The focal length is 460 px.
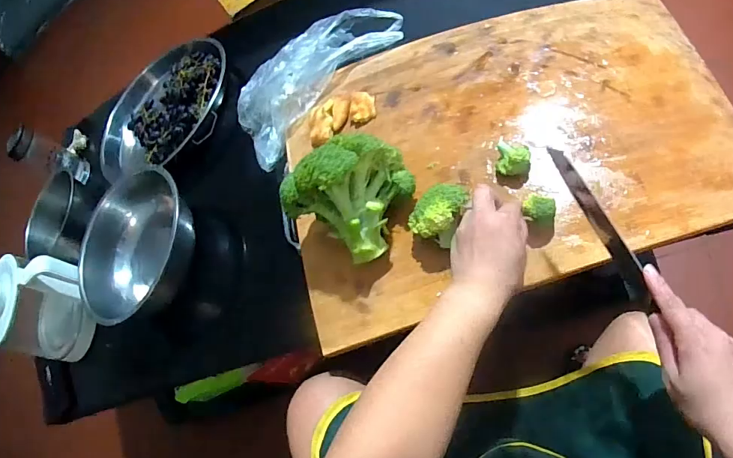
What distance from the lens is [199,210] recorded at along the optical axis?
70.6 cm

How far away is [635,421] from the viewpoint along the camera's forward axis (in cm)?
37.8

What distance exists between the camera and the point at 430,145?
551 mm

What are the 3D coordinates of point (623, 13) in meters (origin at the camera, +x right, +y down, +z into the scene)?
(0.330, -0.329, 0.535)

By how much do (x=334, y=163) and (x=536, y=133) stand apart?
0.24 m

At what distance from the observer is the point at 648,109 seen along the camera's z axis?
0.47m

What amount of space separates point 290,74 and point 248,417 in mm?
810

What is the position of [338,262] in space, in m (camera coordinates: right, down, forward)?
(-0.033, 0.038, 0.538)

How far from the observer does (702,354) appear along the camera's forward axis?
0.25m

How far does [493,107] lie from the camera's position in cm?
53.9

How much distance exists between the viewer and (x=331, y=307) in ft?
1.71

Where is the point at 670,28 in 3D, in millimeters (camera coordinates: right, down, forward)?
(394, -312, 510)

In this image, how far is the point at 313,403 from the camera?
1.643ft

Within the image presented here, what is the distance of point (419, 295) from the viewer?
48.6 centimetres
